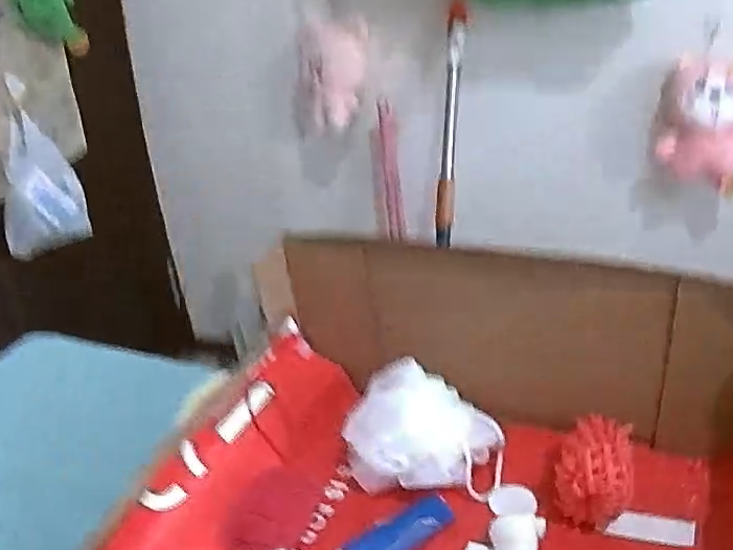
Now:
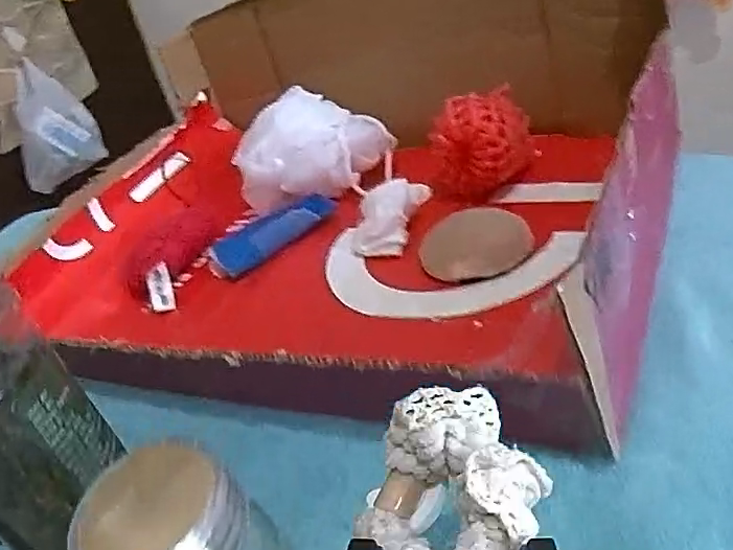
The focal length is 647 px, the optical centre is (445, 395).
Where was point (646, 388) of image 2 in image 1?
out of view
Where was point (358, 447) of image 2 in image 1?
out of view
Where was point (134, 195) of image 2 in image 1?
[223, 433]
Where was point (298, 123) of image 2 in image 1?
[425, 425]
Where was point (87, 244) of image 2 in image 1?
[181, 491]
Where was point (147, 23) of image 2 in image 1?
[147, 95]
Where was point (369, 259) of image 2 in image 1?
out of view
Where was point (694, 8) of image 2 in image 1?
[704, 195]
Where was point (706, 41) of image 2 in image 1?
[705, 222]
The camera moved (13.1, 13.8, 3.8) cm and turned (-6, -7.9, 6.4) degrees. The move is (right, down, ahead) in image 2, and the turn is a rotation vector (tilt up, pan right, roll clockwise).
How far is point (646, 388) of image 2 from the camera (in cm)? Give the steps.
Same point in image 1: out of view, so can't triangulate
Depth by eye: about 22.0 cm
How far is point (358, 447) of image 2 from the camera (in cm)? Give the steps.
Same point in image 1: out of view, so can't triangulate
Depth by eye: about 23.2 cm
